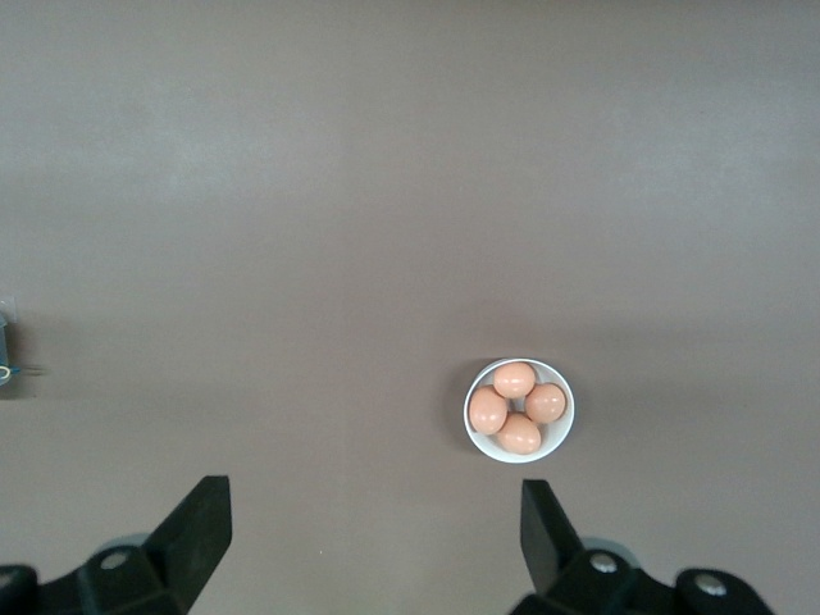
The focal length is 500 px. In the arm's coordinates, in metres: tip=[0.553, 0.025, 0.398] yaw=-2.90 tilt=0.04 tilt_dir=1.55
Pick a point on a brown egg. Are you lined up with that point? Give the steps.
Brown egg: at (545, 404)
Where the gripper would land: (403, 307)
Offset right in the image ~ 0.151 m
Offset up in the image ~ -0.101 m
Image right, in the arm's axes = (cos(yaw), sin(yaw)) = (cos(-2.90), sin(-2.90)) = (-0.971, -0.239)
Image up, in the arm's axes = (-sin(yaw), cos(yaw)) = (0.239, -0.971)
Move = offset right * image right + offset up * image up = 0.151 * (-0.971, -0.239) + (-0.101) * (0.239, -0.971) = (-0.171, 0.062) m
Goal = tip + move = (0.553, 0.025) + (-0.171, 0.062) = (0.382, 0.087) m
Length of the move = sqrt((-0.171)**2 + 0.062**2) = 0.182 m
Lined up (within 0.02 m)? 0.182 >= 0.02, so no
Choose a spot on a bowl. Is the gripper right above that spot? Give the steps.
Bowl: at (554, 432)
Where the gripper would land: (403, 307)
Offset right in the image ~ 0.164 m
Offset up in the image ~ -0.136 m
Image right, in the arm's axes = (cos(yaw), sin(yaw)) = (cos(-2.90), sin(-2.90)) = (-0.971, -0.239)
Image up, in the arm's axes = (-sin(yaw), cos(yaw)) = (0.239, -0.971)
Move = offset right * image right + offset up * image up = 0.164 * (-0.971, -0.239) + (-0.136) * (0.239, -0.971) = (-0.192, 0.093) m
Goal = tip + move = (0.553, 0.025) + (-0.192, 0.093) = (0.361, 0.118) m
Length of the move = sqrt((-0.192)**2 + 0.093**2) = 0.213 m
Lined up (within 0.02 m)? 0.213 >= 0.02, so no
